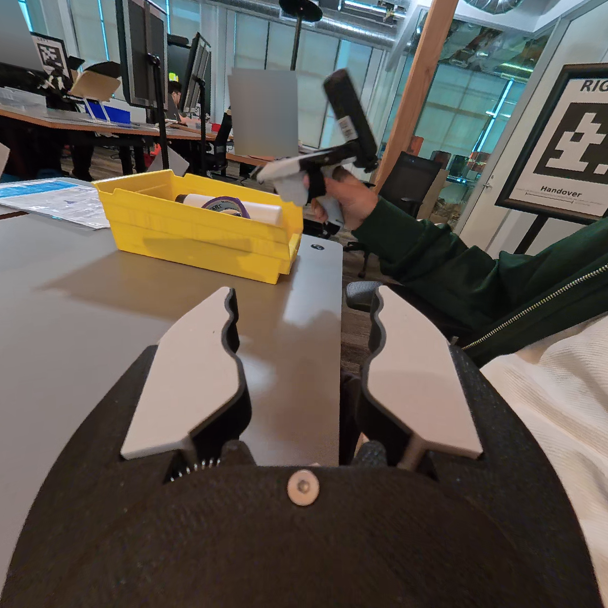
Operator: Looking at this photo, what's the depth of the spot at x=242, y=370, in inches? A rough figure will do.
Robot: 3 inches
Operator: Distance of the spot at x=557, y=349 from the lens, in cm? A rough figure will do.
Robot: 24 centimeters
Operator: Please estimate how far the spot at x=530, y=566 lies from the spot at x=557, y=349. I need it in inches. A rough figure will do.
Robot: 11 inches
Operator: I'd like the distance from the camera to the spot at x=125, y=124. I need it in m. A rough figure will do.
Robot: 2.50 meters
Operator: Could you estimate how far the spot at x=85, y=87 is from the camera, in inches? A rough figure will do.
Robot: 78 inches
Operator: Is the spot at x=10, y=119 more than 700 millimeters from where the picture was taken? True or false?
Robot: true
